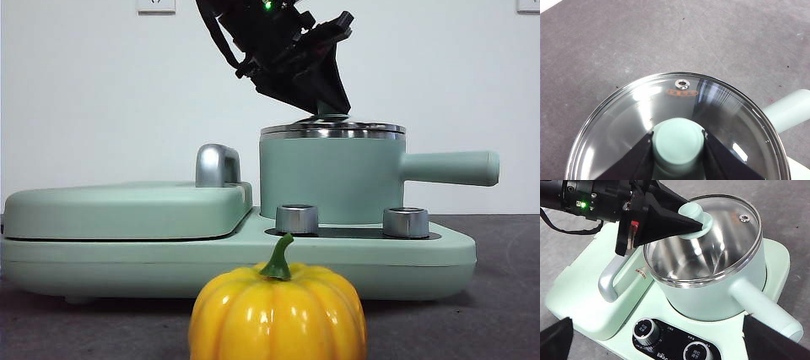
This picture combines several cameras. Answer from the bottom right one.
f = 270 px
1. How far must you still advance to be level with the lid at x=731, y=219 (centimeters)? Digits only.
24.1
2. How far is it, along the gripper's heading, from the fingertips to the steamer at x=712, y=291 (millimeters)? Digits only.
173
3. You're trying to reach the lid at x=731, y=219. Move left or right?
right
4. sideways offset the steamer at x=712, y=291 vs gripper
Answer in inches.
right by 2.5
